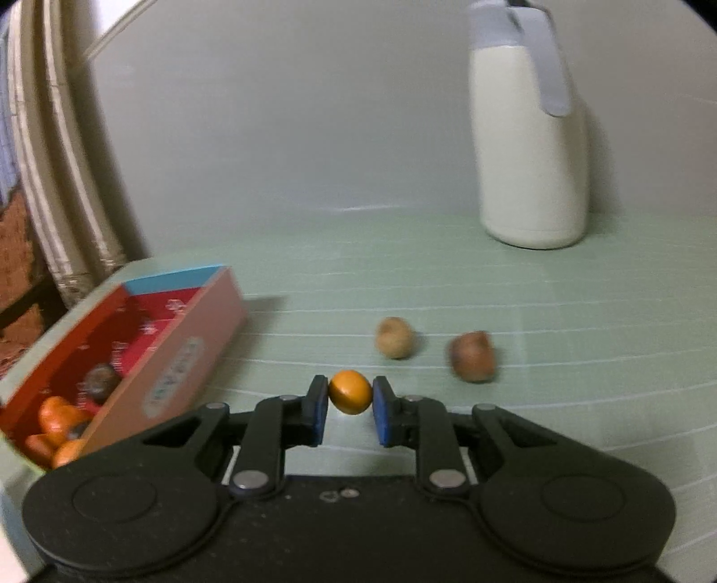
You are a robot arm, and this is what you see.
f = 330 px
### Which is further into the scene, the white jug seen at (530, 148) or the brown fruit seen at (473, 356)?
[a] the brown fruit
[b] the white jug
b

### How far from the camera would you say the tan fruit seen at (395, 337) is?
[a] 214mm
[b] 398mm
a

### From this vantage point, how far off is the small orange fruit seen at (350, 391)?
[a] 124mm
[b] 45mm
[c] 205mm
[d] 75mm
a

### So which is further, the pale green table seen at (493, 287) or the surface at (156, 441)?
[a] the surface at (156, 441)
[b] the pale green table seen at (493, 287)
b

